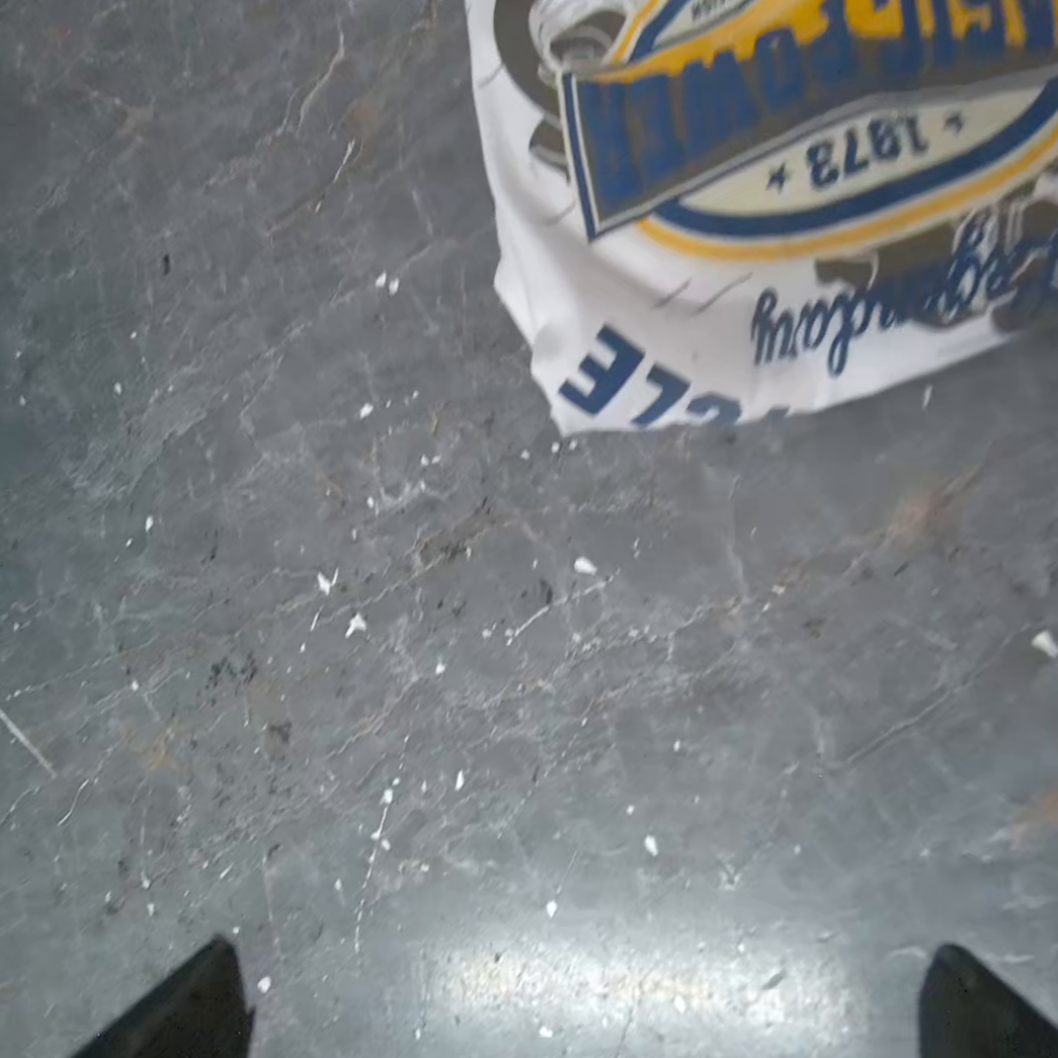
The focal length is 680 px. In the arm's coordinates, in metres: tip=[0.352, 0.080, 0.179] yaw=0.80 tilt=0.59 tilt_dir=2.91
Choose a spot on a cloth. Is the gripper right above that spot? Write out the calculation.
Cloth: pixel (815, 181)
Spot straight below the gripper: (730, 742)
Offset right in the image ~ 0.034 m
Offset up in the image ~ 0.171 m
Image right, in the arm's axes = (cos(yaw), sin(yaw)) = (cos(0.80), sin(0.80)) = (0.697, 0.717)
Image up, in the arm's axes = (-sin(yaw), cos(yaw)) = (-0.717, 0.697)
Move = offset right * image right + offset up * image up = 0.034 * (0.697, 0.717) + 0.171 * (-0.717, 0.697) = (-0.099, 0.144) m
New position = tip + move = (0.352, 0.080) + (-0.099, 0.144) = (0.253, 0.224) m
Distance to move = sqrt((-0.099)**2 + 0.144**2) = 0.175 m
Lined up (within 0.02 m)? 0.175 >= 0.02, so no
